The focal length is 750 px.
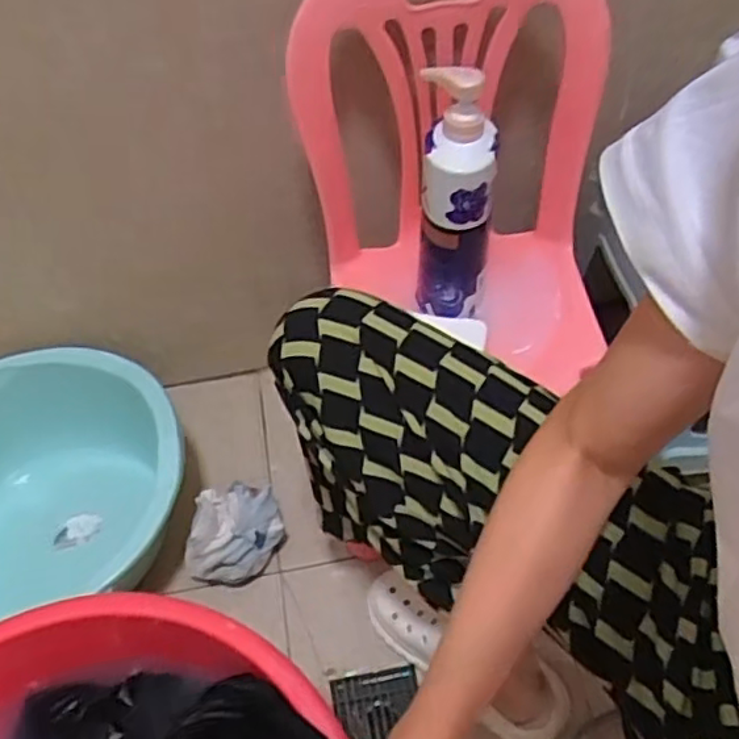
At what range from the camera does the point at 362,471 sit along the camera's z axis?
59.6 cm

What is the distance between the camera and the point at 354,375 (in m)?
0.576

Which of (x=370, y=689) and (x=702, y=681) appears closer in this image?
(x=702, y=681)

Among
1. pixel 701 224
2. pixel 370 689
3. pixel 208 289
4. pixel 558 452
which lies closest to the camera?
pixel 701 224

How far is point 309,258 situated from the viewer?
3.307 feet

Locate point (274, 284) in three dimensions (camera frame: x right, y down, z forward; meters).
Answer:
(-0.131, -0.116, 1.025)

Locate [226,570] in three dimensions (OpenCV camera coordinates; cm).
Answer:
(-17.1, 24.0, 89.6)

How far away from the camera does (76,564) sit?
950mm

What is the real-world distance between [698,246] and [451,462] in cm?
27.3

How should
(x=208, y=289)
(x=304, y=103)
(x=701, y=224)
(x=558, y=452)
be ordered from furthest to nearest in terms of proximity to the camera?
(x=208, y=289) → (x=304, y=103) → (x=558, y=452) → (x=701, y=224)

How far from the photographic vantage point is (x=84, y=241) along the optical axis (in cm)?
91.3

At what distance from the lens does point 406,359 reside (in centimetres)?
57.6

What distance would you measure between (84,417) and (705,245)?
848 mm

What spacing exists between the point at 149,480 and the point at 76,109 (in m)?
0.492

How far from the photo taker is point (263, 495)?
90.5cm

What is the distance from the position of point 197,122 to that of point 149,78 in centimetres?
7.5

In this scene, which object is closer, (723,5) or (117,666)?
(117,666)

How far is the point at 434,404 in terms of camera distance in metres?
0.565

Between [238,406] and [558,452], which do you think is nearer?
[558,452]

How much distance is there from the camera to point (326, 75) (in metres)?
0.737

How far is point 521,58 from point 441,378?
389 millimetres

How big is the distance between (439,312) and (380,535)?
26.1cm

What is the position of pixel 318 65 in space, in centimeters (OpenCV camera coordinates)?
(-4.9, -29.4, 72.2)
